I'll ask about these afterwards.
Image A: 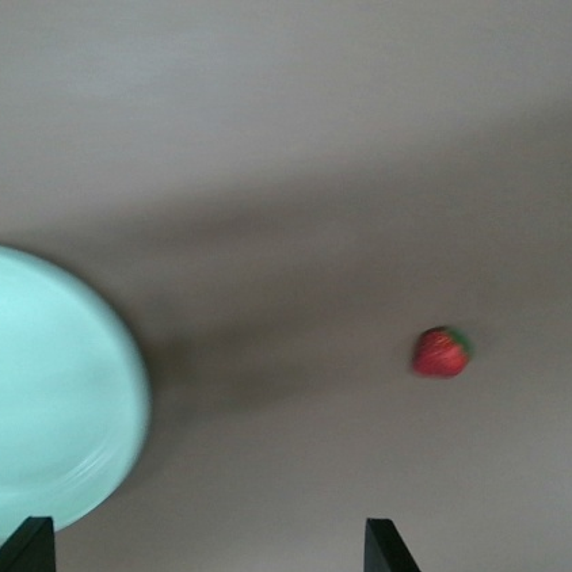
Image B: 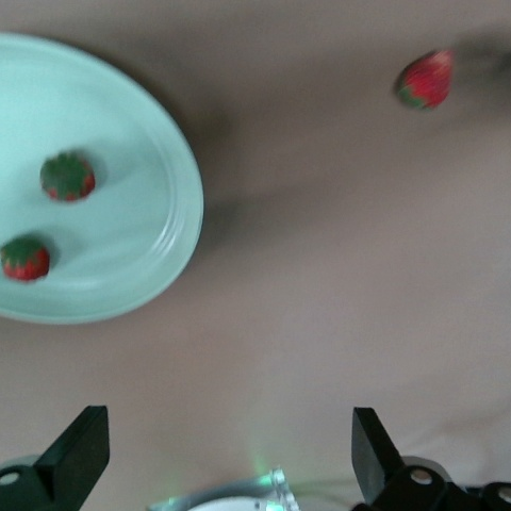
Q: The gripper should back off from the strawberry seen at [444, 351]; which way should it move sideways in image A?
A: Left
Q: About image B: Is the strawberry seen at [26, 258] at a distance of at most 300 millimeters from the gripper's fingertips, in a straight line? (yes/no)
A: Yes
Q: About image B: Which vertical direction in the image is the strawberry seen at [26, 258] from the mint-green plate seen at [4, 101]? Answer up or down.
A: Down
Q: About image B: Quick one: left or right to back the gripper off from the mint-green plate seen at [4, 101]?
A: Right
